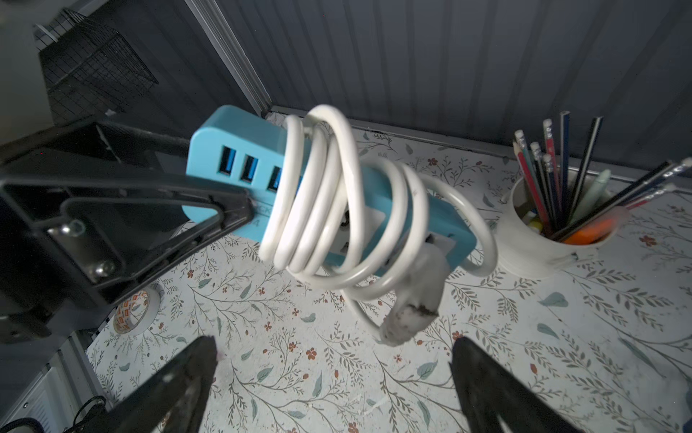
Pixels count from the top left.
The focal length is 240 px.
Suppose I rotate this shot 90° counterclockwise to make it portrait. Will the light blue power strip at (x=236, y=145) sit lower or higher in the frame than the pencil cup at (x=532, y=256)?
Lower
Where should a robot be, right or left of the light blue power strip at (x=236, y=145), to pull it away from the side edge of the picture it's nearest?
Right
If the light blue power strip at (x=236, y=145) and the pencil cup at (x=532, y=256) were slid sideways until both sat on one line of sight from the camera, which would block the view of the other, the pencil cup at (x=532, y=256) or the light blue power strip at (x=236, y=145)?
The light blue power strip
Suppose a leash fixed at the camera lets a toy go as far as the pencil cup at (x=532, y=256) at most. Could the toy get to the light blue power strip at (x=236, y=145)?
Yes
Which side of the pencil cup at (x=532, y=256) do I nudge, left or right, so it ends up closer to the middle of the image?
Right
